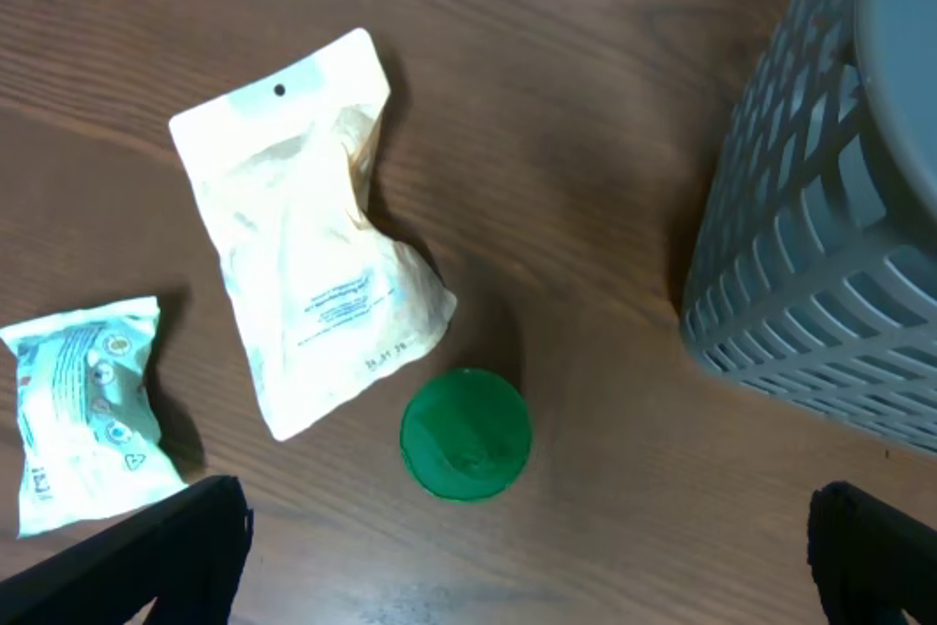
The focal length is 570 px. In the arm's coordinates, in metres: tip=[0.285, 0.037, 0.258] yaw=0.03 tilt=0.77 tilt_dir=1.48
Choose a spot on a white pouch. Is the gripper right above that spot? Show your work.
White pouch: at (97, 474)
Spot straight below the gripper: (478, 496)
Gap right in the image: about -0.197 m
Gap up in the image: about 0.007 m
Image right, in the arm's axes = (cos(yaw), sin(yaw)) = (cos(0.03), sin(0.03)) = (1.000, 0.030)
Image up, in the arm's axes = (-sin(yaw), cos(yaw)) = (-0.030, 1.000)
Move = gap right * image right + gap up * image up = -0.197 * (1.000, 0.030) + 0.007 * (-0.030, 1.000) = (-0.197, 0.001) m
New position = tip + move = (0.285, 0.037) + (-0.197, 0.001) = (0.088, 0.038) m
Distance to move = sqrt((-0.197)^2 + 0.001^2) = 0.197 m
Lined up (within 0.02 m)? 0.197 >= 0.02, so no
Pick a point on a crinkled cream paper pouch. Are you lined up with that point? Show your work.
Crinkled cream paper pouch: at (344, 305)
Spot straight below the gripper: (478, 496)
Gap right in the image: about -0.080 m
Gap up in the image: about 0.104 m
Image right, in the arm's axes = (cos(yaw), sin(yaw)) = (cos(0.03), sin(0.03)) = (1.000, 0.030)
Image up, in the arm's axes = (-sin(yaw), cos(yaw)) = (-0.030, 1.000)
Move = gap right * image right + gap up * image up = -0.080 * (1.000, 0.030) + 0.104 * (-0.030, 1.000) = (-0.083, 0.102) m
New position = tip + move = (0.285, 0.037) + (-0.083, 0.102) = (0.202, 0.139) m
Distance to move = sqrt((-0.083)^2 + 0.102^2) = 0.132 m
Lined up (within 0.02 m)? 0.132 >= 0.02, so no
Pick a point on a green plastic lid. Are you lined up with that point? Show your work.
Green plastic lid: at (465, 423)
Spot straight below the gripper: (478, 496)
Gap right in the image: about -0.007 m
Gap up in the image: about 0.034 m
Image right, in the arm's axes = (cos(yaw), sin(yaw)) = (cos(0.03), sin(0.03)) = (1.000, 0.030)
Image up, in the arm's axes = (-sin(yaw), cos(yaw)) = (-0.030, 1.000)
Move = gap right * image right + gap up * image up = -0.007 * (1.000, 0.030) + 0.034 * (-0.030, 1.000) = (-0.008, 0.034) m
New position = tip + move = (0.285, 0.037) + (-0.008, 0.034) = (0.277, 0.071) m
Distance to move = sqrt((-0.008)^2 + 0.034^2) = 0.035 m
Lined up (within 0.02 m)? 0.035 >= 0.02, so no
